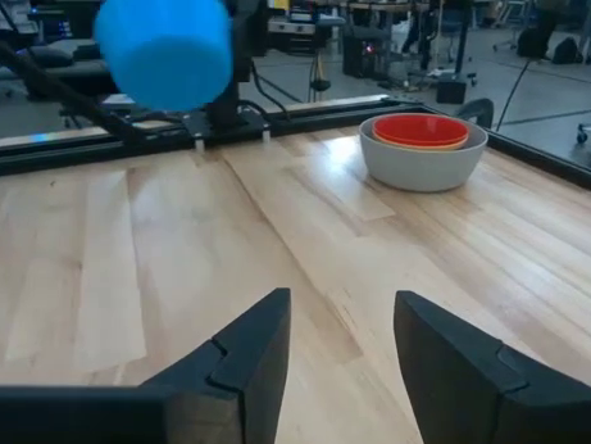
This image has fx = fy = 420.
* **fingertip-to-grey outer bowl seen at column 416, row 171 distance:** 16.0 in
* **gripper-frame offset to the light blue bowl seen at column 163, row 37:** left 4.9 in, up 3.3 in, forward 10.0 in
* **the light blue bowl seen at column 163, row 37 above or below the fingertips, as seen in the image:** above
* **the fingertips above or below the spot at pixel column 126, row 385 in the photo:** above
